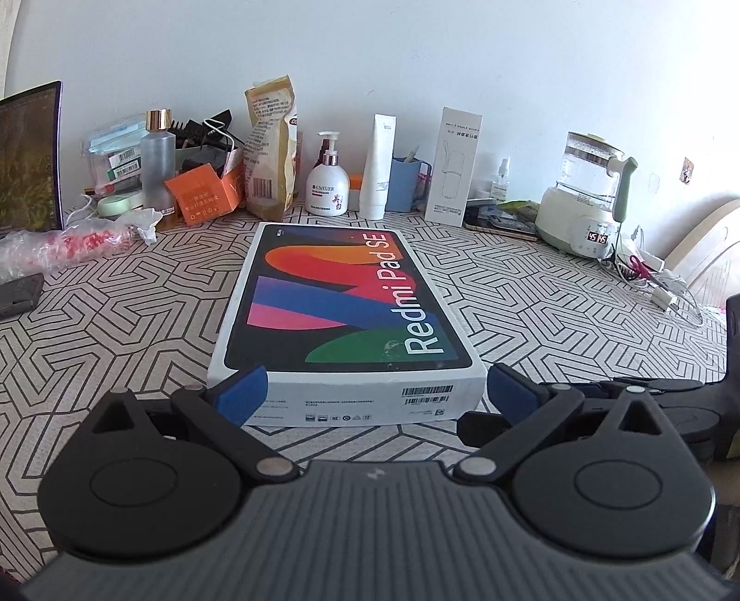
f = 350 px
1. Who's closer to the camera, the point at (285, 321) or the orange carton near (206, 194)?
The point at (285, 321) is nearer.
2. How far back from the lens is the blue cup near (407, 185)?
It's 25.0 inches away.
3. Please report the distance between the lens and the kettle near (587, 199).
About 21.6 inches from the camera.
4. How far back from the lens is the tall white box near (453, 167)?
It's 22.9 inches away.
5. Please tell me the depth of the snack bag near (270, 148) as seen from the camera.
Approximately 18.1 inches.
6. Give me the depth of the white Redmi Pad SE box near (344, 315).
It's 10.0 inches away.
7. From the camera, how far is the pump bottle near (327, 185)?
21.9 inches or so.
